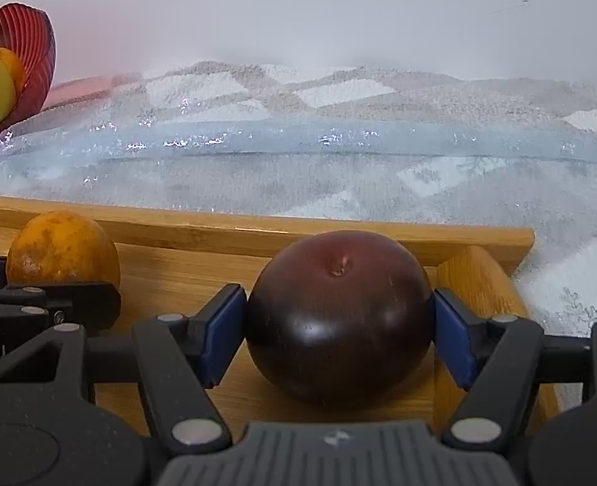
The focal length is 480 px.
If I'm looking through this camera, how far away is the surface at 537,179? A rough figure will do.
271 millimetres.
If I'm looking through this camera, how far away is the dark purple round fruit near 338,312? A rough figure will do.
121 millimetres.
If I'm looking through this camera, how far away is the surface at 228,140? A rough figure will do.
330 millimetres.
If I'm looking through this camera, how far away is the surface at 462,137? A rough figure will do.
310 millimetres.
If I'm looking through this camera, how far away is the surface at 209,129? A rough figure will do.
340 millimetres.
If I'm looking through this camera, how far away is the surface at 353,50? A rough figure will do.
494 millimetres.
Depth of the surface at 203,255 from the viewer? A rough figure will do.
234 millimetres.
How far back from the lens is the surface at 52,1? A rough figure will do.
535 millimetres.
